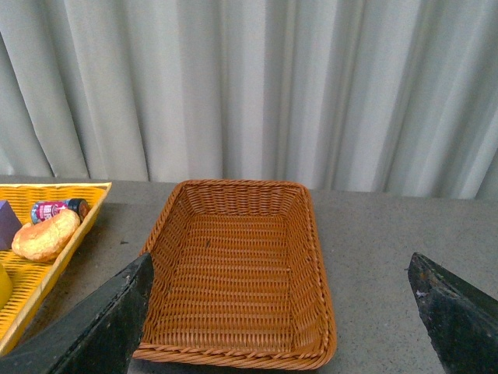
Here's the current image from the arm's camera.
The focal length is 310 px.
**Question:** If the gripper moves 34 centimeters in the direction it points, is it still short of the basket at column 234, row 273, or not? Write 1 for yes and 0 for no.
**Answer:** 0

**Question:** What's the left-right separation from the fingertips to the basket at column 234, row 273 in cm? A rough figure will do. Reply in plain English.
**Answer:** 3 centimeters to the left.

